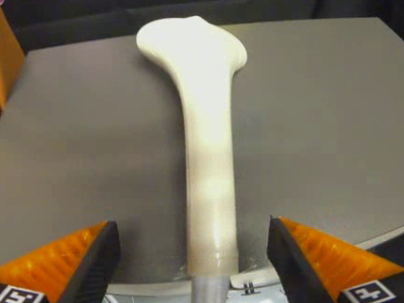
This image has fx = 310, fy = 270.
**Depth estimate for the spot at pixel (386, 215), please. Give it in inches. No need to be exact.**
8 inches

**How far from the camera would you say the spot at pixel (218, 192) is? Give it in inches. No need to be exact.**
7 inches

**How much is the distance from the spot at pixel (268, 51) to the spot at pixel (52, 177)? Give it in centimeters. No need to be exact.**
27 centimeters

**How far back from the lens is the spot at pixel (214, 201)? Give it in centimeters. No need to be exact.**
19 centimeters

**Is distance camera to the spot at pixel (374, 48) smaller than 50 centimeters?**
yep

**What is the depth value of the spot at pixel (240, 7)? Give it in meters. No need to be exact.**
0.68 meters

